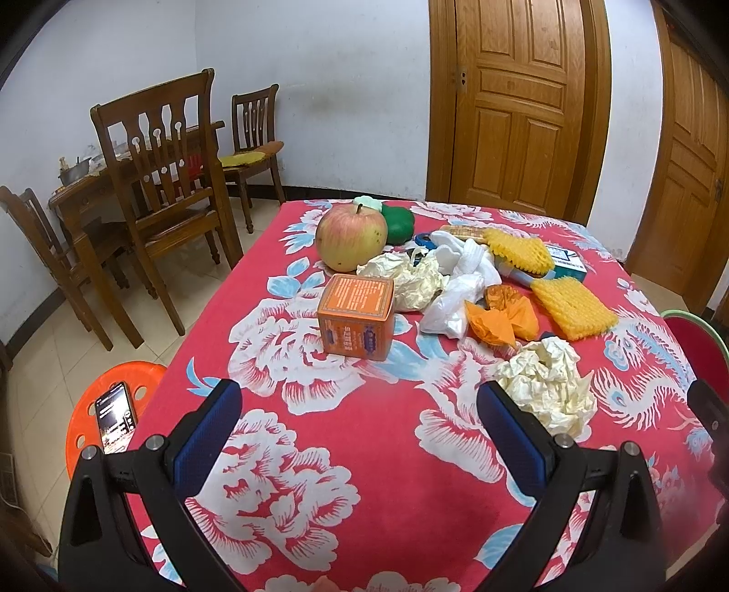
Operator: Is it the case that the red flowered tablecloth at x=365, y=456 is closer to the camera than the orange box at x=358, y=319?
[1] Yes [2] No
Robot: [1] Yes
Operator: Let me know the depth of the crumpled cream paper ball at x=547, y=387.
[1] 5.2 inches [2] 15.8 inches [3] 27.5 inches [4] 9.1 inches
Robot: [1] 5.2 inches
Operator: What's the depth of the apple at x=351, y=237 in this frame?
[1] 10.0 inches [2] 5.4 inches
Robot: [1] 10.0 inches
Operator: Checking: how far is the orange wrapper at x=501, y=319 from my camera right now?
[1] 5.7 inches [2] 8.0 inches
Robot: [2] 8.0 inches
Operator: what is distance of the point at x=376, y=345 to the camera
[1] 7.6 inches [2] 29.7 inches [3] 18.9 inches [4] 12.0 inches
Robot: [1] 7.6 inches
